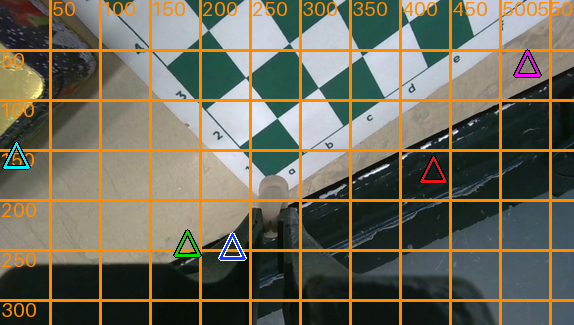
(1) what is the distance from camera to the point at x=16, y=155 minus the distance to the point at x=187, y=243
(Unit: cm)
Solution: -6.3 centimetres.
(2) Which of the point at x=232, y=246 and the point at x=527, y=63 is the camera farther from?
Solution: The point at x=527, y=63.
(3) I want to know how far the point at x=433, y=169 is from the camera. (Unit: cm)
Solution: 25.6 centimetres.
